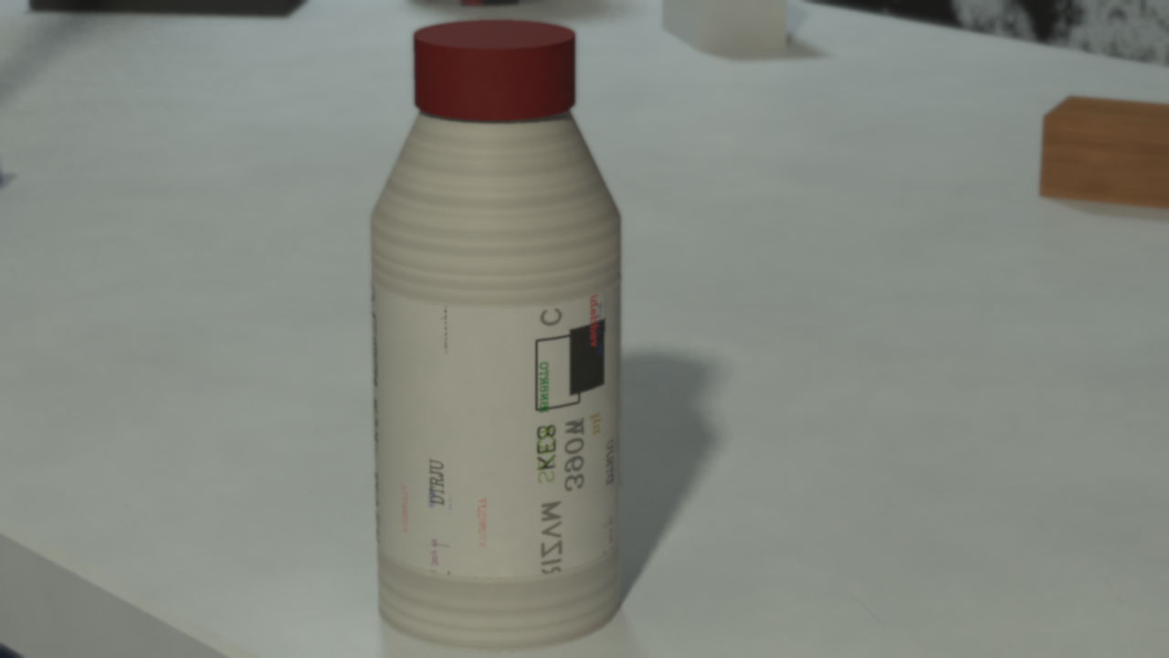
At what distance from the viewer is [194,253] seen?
77.3 centimetres

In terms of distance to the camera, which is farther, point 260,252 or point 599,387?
point 260,252

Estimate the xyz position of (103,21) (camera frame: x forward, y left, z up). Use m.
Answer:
(1.133, 0.204, 0.130)

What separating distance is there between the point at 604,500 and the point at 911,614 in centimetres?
6.6

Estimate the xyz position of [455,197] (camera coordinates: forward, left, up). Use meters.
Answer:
(0.480, 0.023, 0.024)

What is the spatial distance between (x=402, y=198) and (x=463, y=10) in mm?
683

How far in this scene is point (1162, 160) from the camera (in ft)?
2.699

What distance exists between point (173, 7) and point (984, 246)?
0.481 m

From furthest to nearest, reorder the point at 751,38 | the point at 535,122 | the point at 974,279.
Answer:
the point at 751,38
the point at 974,279
the point at 535,122

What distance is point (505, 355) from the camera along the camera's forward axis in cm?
48.4

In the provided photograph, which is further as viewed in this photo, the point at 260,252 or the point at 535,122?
the point at 260,252

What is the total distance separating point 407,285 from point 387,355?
0.016 meters

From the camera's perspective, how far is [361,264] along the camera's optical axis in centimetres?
76.2

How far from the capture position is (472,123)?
48.2cm

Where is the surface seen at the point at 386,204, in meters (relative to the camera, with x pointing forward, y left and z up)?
(0.491, 0.036, 0.023)

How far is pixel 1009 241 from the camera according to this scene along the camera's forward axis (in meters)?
0.788

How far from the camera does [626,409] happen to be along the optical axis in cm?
63.8

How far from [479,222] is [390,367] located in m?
0.035

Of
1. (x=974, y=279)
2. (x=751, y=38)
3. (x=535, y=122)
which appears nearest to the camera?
(x=535, y=122)

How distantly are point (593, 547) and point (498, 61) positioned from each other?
0.310 feet

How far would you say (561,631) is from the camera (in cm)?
50.3

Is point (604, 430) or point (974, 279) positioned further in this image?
point (974, 279)

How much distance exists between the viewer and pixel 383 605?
51.4 cm
